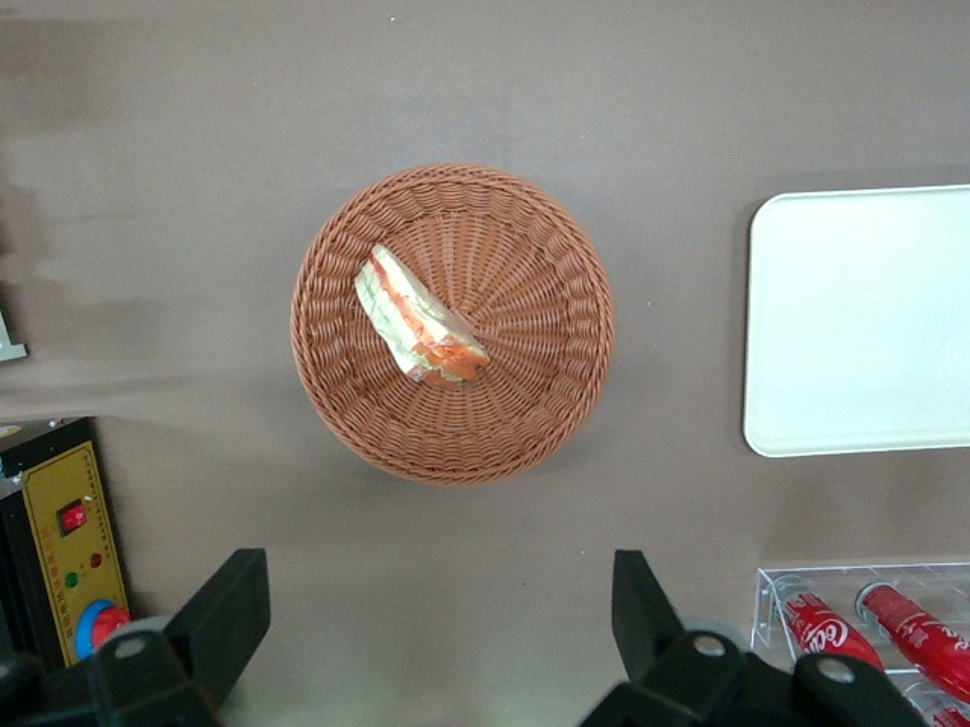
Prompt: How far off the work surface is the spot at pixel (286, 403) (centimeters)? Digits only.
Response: 0.0

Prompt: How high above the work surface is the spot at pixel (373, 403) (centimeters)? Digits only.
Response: 1.9

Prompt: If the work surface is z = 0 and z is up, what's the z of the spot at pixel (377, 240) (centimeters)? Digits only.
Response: 1.8

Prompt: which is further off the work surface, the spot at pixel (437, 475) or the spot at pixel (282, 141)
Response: spot at pixel (437, 475)

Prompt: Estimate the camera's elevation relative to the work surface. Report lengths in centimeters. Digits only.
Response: 58.7

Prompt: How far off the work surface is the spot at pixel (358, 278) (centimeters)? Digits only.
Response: 2.3

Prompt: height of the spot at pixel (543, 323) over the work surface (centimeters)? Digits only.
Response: 1.5

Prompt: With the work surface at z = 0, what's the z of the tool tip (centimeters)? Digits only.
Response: 43.6

